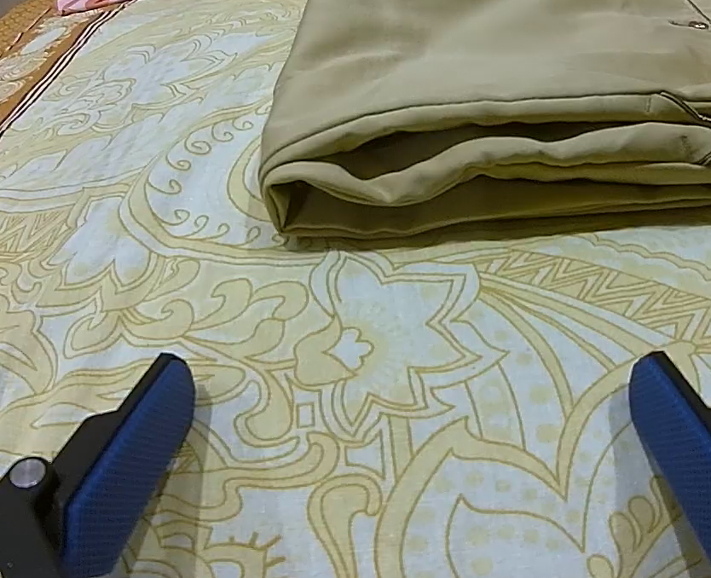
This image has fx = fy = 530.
**Has the yellow patterned bed sheet @ 246,327 got more than 66 mm of space between it and the camera? (yes/no)
Don't guess: give "null" if it isn't shown.**
Yes.

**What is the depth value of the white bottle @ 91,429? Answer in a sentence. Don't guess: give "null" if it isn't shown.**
null

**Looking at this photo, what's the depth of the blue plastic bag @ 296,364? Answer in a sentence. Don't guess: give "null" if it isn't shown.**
null

